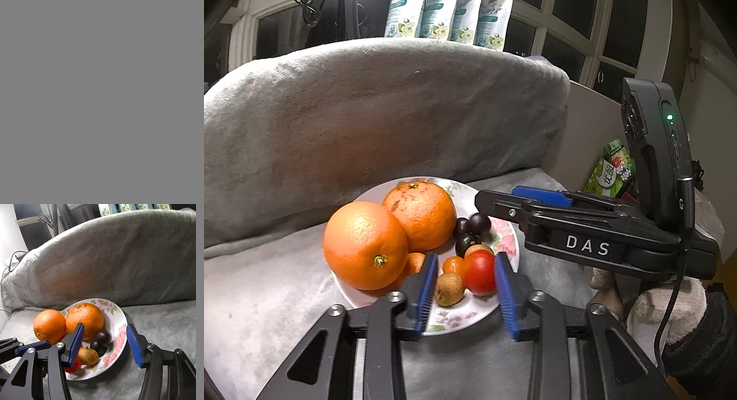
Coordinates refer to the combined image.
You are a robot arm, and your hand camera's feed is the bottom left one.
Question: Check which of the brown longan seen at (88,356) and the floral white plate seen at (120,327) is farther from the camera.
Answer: the floral white plate

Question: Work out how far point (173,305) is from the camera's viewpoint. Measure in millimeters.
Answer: about 173 millimeters

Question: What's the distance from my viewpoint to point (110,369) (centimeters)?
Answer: about 13.6 centimeters

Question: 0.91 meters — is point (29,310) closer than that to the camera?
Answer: yes

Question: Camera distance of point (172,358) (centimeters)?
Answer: about 5.8 centimeters

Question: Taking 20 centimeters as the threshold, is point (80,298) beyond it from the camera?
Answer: yes

